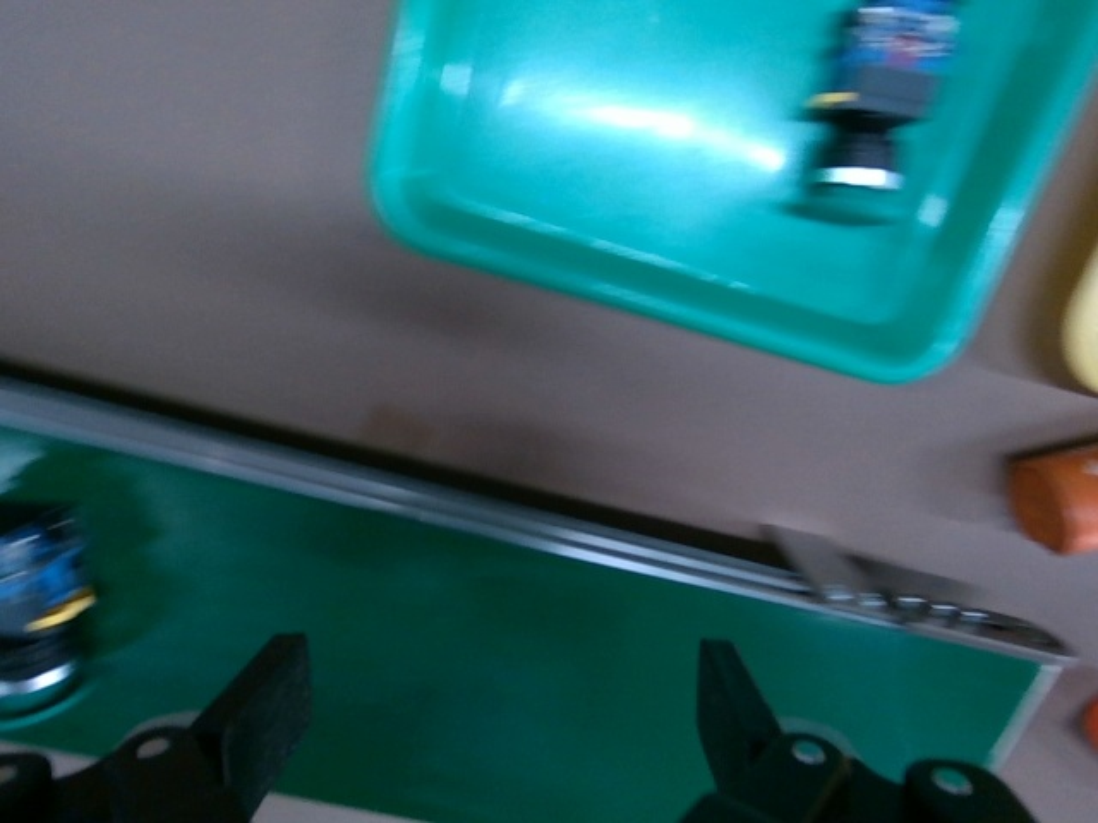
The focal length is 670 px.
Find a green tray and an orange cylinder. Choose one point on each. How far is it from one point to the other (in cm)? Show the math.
Green tray: at (601, 150), depth ≈ 27.5 cm
Orange cylinder: at (1054, 487), depth ≈ 29.6 cm
Offset in the image plane ≈ 25.1 cm
Depth offset = 29.6 - 27.5 = 2.1 cm
Distance = √(offset in the image plane² + depth offset²) = √(25.1² + 2.1²) = 25.2 cm
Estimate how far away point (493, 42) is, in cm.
26.2
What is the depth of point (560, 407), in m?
0.31
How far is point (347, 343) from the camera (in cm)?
30.1
